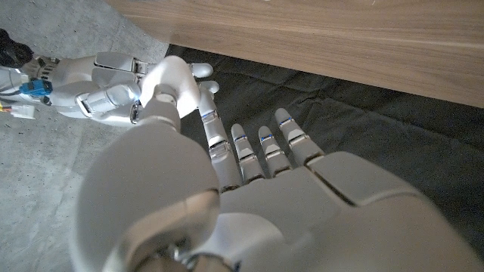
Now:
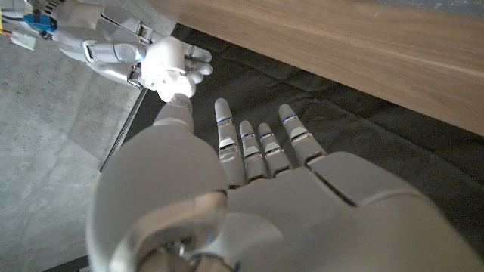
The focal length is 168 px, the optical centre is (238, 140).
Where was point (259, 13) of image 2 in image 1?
[251, 21]
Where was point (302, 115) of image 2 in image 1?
[306, 116]
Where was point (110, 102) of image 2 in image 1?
[111, 129]
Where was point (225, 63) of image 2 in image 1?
[221, 76]
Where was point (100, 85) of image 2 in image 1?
hidden
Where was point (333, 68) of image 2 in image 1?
[332, 65]
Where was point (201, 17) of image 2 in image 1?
[193, 34]
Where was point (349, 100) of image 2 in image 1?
[352, 94]
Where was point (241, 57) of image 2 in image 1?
[236, 67]
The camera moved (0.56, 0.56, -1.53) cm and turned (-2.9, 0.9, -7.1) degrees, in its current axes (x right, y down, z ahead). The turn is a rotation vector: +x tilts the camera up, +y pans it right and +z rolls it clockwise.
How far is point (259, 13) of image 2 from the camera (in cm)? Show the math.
In image 1: (251, 21)
Lens distortion: small, but non-square pixels can throw off triangulation
Depth by eye ≈ 37.1 cm
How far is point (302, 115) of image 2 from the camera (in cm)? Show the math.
In image 1: (306, 116)
Lens distortion: small
With the camera's turn undone = (306, 116) rotated by (2.9, -0.9, 7.1) degrees = (306, 116)
Parallax in x = 306 - 302 = 4 px, too small to triangulate
Depth by eye ≈ 49.6 cm
